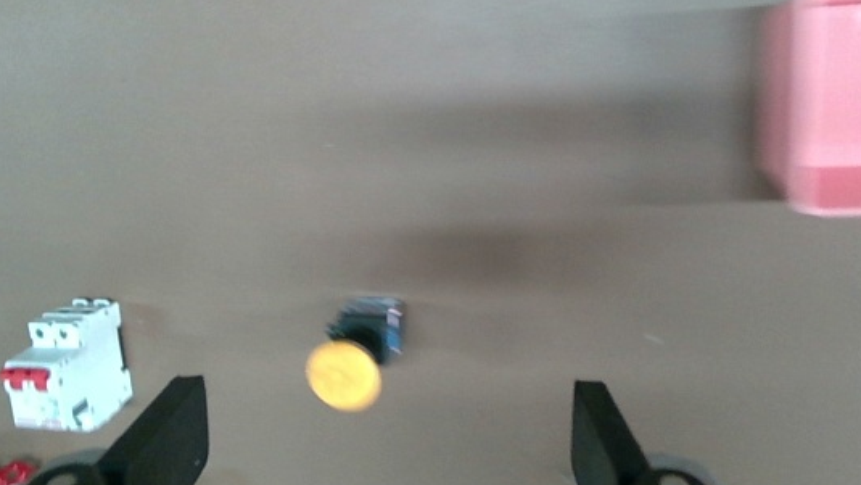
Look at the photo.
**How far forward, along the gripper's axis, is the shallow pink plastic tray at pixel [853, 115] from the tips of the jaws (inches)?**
7.5 inches

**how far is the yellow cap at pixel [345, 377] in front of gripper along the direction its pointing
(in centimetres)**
16.4 centimetres

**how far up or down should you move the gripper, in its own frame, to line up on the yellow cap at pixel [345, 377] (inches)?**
down 2.8 inches

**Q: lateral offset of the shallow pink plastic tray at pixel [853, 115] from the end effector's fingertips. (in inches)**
right 9.7 inches

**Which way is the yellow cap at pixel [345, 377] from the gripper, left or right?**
left

